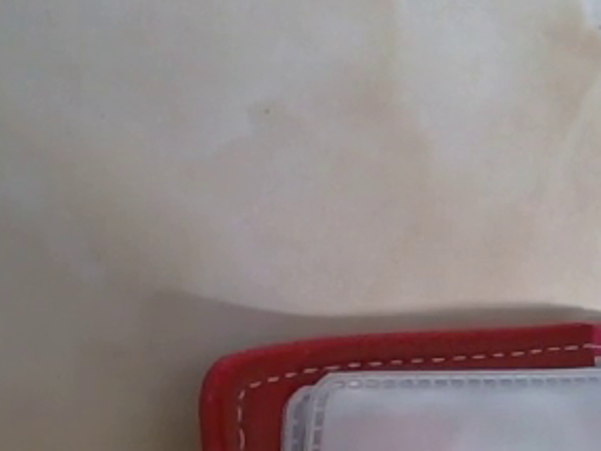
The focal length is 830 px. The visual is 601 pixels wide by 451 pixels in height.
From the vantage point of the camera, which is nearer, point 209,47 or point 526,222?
point 209,47

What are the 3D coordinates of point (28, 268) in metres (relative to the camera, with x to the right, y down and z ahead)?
(-0.026, 0.004, 0.080)

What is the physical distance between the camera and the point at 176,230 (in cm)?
8.6

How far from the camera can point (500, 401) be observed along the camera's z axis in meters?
0.099

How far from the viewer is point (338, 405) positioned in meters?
0.090

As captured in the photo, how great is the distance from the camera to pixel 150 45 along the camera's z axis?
0.274 feet

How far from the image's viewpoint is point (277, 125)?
0.090 m

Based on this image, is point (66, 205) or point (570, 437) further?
point (570, 437)

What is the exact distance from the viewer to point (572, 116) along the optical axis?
10.8 centimetres

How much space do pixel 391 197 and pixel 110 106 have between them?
34 millimetres

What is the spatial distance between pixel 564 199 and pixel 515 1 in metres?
0.025

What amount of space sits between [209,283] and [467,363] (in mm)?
34

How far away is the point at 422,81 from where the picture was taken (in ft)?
0.320

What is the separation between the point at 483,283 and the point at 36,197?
0.055m

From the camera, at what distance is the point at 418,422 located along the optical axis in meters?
0.094

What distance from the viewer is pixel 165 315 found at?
0.086 metres

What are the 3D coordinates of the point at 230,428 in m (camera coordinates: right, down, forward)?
(-0.007, 0.022, 0.087)

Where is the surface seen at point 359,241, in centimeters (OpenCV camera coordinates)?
(0.7, 0.2, 9.6)

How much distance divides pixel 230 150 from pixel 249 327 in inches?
0.75
